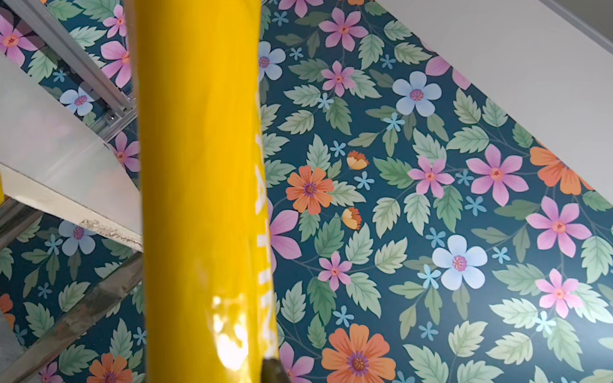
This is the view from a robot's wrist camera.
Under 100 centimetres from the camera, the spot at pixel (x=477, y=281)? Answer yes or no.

Yes

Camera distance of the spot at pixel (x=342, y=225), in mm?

About 738 millimetres

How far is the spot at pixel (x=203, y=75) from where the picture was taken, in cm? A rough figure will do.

About 6 centimetres

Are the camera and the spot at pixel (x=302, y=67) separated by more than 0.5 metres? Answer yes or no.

Yes

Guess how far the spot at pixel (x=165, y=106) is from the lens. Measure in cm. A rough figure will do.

About 6 centimetres

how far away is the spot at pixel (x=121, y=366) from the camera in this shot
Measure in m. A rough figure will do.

About 0.68 metres

